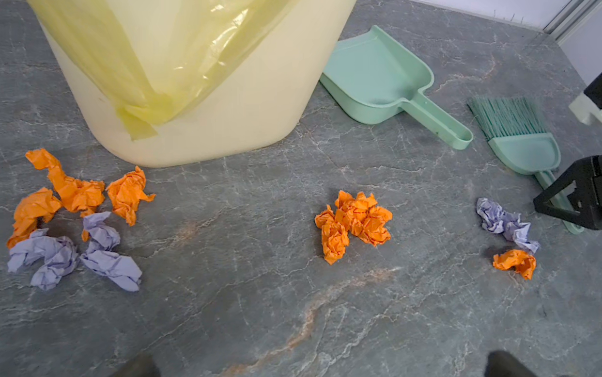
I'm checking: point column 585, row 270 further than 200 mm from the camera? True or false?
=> True
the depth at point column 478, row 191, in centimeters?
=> Roughly 37.2 cm
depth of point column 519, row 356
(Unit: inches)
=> Roughly 11.3 in
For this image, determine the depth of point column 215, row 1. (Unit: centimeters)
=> Roughly 14.4 cm
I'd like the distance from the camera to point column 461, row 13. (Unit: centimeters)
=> Roughly 55.5 cm
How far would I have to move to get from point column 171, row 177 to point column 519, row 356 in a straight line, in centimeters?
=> Roughly 33.9 cm
